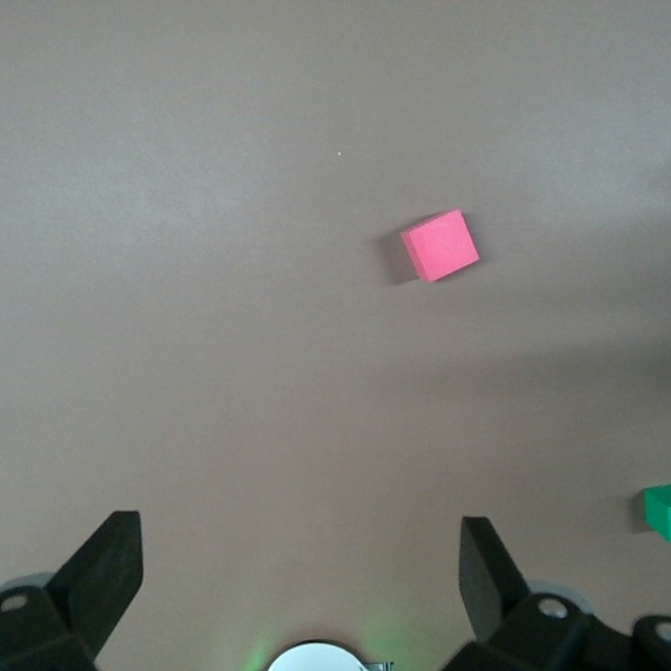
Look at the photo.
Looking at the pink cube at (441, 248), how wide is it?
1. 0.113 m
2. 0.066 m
2
